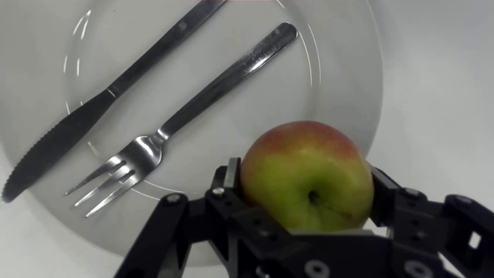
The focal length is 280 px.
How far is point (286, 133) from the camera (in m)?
0.138
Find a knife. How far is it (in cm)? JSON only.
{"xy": [131, 75], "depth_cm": 20.4}
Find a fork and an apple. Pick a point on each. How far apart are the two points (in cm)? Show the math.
Fork: at (216, 90), depth ≈ 21.0 cm
Apple: at (305, 173), depth ≈ 12.5 cm
Difference in the image plane ≈ 7.1 cm
Depth difference = 21.0 - 12.5 = 8.5 cm
Distance = sqrt(difference in the image plane^2 + depth difference^2) = sqrt(7.1^2 + 8.5^2) = 11.1 cm
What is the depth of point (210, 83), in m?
0.210
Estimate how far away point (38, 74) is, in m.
0.197
